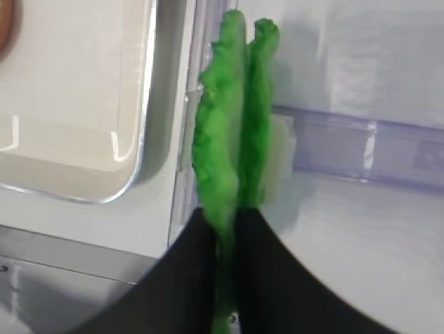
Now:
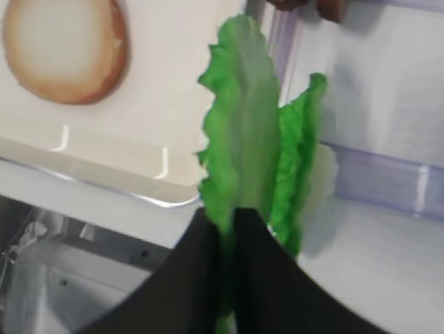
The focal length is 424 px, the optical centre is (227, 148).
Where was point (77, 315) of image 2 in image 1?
[24, 300]
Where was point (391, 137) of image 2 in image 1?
[357, 94]
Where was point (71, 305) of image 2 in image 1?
[17, 291]
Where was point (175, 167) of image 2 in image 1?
[98, 147]
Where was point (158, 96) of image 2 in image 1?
[64, 59]
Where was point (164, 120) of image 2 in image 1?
[76, 90]
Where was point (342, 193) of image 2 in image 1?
[301, 165]
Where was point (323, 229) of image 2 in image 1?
[282, 208]
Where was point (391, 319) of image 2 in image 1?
[363, 300]
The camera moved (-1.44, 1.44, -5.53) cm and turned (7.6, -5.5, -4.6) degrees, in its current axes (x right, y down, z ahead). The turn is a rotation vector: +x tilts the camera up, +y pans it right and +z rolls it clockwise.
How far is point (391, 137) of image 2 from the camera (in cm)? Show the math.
Same point in image 1: (357, 94)
Lens distortion: small
With the camera's turn undone = (357, 94) rotated by (-7.6, 5.5, 4.6) degrees = (404, 162)
Disparity in y = 162 - 137 = 25 px
Pixels from centre = 162 - 148 = 14 px
Depth = (focal length · move down - pixels from centre · move ahead) / disparity = (424 · 1.44 - 14 · (-5.53)) / 25 = (610.56 - (-77.42)) / 25 = 687.98 / 25 = 27.5 cm
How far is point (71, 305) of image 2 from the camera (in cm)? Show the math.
Same point in image 1: (17, 291)
Lens distortion: small
With the camera's turn undone = (17, 291) rotated by (-7.6, 5.5, 4.6) degrees = (43, 333)
Disparity in x = 43 - 71 = -28 px
Pixels from centre = 43 - 227 = -184 px
Depth = (focal length · move right - pixels from centre · move ahead) / disparity = (424 · (-1.44) - (-184) · (-5.53)) / (-28) = (-610.56 - 1017.52) / (-28) = -1628.08 / (-28) = 58.1 cm
